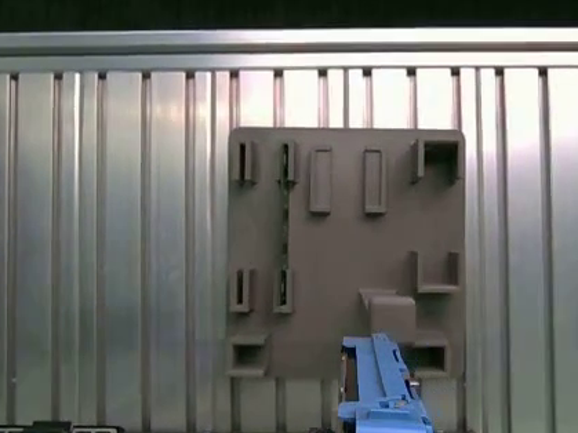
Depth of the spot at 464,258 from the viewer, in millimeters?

457 mm

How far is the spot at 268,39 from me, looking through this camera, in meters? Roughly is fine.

0.49 m

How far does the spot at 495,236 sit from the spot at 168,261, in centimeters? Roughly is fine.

29 cm

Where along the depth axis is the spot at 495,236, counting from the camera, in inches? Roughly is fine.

18 in

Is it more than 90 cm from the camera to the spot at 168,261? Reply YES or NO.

NO

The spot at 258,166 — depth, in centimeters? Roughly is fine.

48 cm

